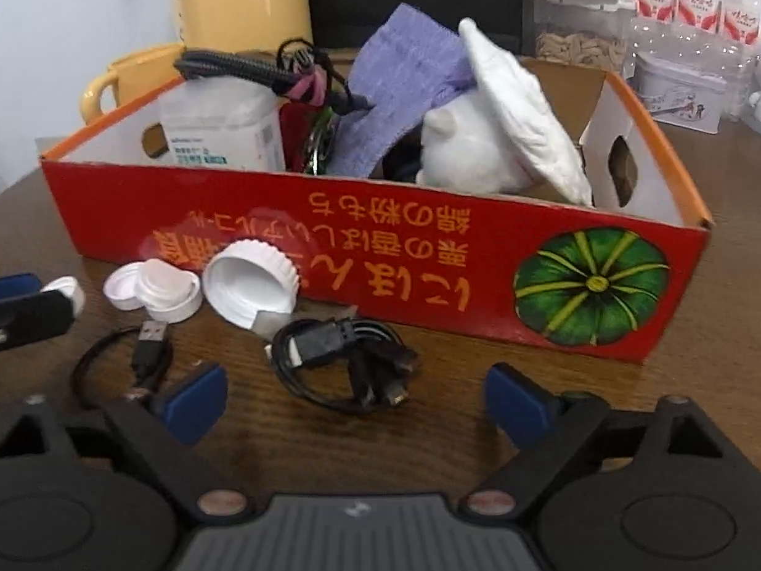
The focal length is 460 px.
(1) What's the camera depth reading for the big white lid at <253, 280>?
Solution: 191 mm
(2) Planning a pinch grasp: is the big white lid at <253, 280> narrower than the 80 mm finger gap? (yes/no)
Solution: yes
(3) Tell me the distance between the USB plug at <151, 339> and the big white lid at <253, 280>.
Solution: 56 mm
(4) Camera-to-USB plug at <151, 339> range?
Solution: 190 mm
